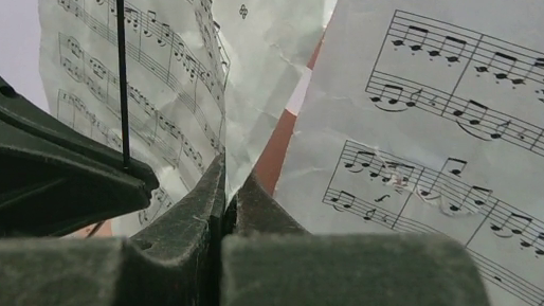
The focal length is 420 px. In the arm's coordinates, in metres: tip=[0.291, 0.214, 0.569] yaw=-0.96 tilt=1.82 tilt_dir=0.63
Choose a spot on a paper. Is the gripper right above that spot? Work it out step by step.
Paper: at (440, 121)
Going straight down, the gripper lands at: (233, 162)
Error right in the image ~ 0.055 m
Error up in the image ~ -0.021 m (measured parallel to the ground, though from here the point appears above the landing spot)
Image right, in the arm's axes = (cos(yaw), sin(yaw)) = (cos(-0.96), sin(-0.96)) = (0.574, -0.819)
Image up, in the arm's axes = (-sin(yaw), cos(yaw)) = (0.819, 0.574)
Move = error right * image right + error up * image up = 0.055 * (0.574, -0.819) + (-0.021) * (0.819, 0.574) = (0.014, -0.057) m
Target = tip + move = (0.291, 0.214) + (0.014, -0.057) = (0.305, 0.157) m
Length of the move = sqrt(0.014**2 + (-0.057)**2) = 0.059 m
Lined up (within 0.02 m)? 0.059 >= 0.02, so no
